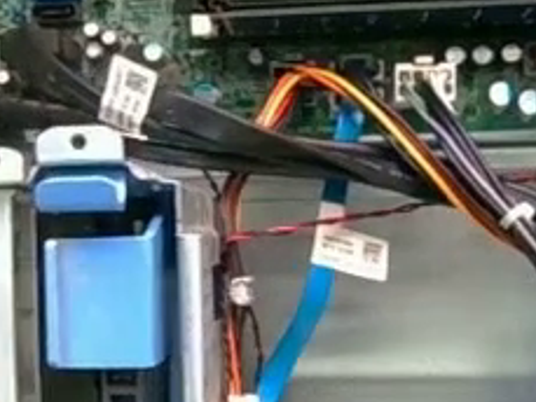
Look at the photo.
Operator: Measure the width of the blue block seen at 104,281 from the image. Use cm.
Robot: 2.3
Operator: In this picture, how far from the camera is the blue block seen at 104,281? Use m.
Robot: 0.185
